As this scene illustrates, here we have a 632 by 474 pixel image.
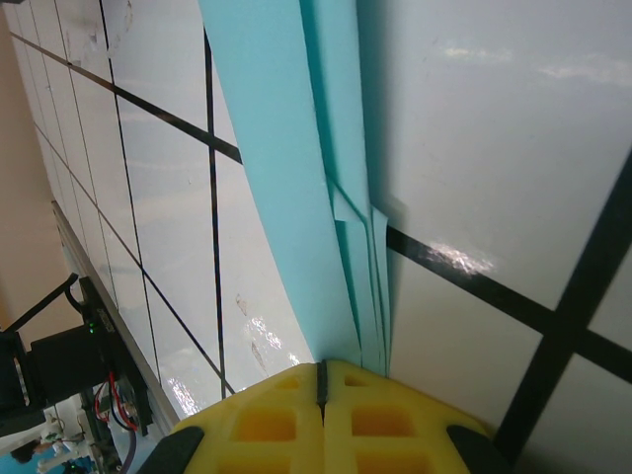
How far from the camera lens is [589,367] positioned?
49 millimetres

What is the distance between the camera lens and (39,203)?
57.1 cm

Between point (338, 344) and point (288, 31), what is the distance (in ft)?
0.21

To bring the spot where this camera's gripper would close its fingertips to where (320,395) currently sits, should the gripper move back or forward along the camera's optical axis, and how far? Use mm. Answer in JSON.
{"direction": "back", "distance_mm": 20}

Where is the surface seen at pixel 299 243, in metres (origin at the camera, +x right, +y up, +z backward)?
(-0.003, 0.000, -0.085)

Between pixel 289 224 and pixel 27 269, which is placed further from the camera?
pixel 27 269

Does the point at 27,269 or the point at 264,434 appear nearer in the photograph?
the point at 264,434

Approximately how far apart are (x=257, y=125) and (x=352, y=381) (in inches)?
2.24

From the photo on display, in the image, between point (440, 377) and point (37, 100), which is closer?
point (440, 377)

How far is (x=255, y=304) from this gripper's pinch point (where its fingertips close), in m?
0.04

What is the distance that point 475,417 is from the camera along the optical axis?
2.59 inches

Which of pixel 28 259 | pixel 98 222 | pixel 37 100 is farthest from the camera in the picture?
pixel 28 259

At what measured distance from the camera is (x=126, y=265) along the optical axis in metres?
0.26

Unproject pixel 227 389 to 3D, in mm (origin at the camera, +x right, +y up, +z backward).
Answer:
(-37, -63, -164)

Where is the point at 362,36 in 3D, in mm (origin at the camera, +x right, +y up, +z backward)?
(8, 34, -63)

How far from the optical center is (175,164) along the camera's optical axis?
0.473 ft

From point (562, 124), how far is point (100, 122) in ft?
0.78

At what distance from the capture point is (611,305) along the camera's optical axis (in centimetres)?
4.6

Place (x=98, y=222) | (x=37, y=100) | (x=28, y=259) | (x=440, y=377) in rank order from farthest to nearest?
(x=28, y=259) > (x=37, y=100) > (x=98, y=222) > (x=440, y=377)

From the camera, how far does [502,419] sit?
6.2cm

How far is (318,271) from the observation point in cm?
8.4

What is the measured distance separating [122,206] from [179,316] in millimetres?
81

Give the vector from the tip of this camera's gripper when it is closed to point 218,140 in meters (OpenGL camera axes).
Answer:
(-0.030, 0.063, -0.020)

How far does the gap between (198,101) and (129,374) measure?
0.30 metres

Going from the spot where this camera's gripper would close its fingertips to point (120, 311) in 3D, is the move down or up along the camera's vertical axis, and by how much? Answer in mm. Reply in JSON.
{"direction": "down", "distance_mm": 26}

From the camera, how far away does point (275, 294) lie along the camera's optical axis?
0.361ft

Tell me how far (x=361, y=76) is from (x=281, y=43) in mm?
16
